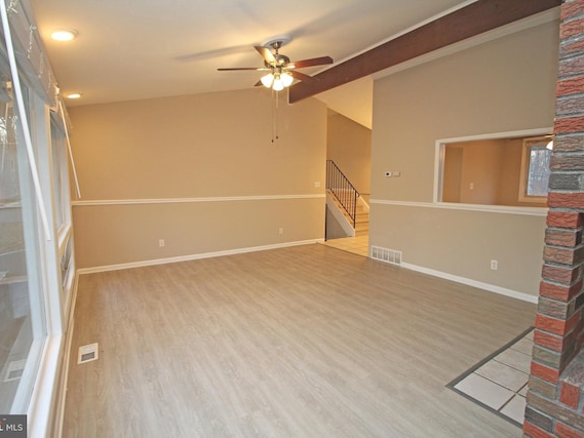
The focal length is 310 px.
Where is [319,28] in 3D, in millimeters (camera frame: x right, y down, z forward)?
(289, -2004, 3282)

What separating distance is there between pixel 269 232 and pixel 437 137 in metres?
3.42

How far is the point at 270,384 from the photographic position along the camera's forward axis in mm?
2169

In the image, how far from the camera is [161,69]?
350cm

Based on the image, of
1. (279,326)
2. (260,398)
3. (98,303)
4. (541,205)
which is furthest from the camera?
(541,205)

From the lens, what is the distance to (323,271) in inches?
189

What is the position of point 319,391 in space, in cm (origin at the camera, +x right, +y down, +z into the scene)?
(18, 116, 209)

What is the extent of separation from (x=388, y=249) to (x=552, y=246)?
13.3ft

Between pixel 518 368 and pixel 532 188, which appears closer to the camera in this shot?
pixel 518 368

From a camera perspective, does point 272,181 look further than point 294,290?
Yes

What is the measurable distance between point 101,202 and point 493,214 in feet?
17.8

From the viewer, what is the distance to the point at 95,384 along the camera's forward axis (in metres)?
2.15

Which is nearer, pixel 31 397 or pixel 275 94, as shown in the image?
pixel 31 397

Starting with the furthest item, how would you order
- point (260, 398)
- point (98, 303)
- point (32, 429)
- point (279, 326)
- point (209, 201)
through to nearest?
point (209, 201)
point (98, 303)
point (279, 326)
point (260, 398)
point (32, 429)

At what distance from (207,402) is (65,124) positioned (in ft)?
9.95

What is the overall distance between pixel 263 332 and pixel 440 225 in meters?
3.03

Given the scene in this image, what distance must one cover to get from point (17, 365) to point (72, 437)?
0.55m

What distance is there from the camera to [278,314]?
3279 millimetres

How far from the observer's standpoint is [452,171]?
15.1 ft

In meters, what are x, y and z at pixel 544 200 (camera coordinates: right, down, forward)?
(3.41, -0.25, 4.31)

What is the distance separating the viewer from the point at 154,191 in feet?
16.6

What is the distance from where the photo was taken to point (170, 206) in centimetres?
522

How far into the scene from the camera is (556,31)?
3.17m
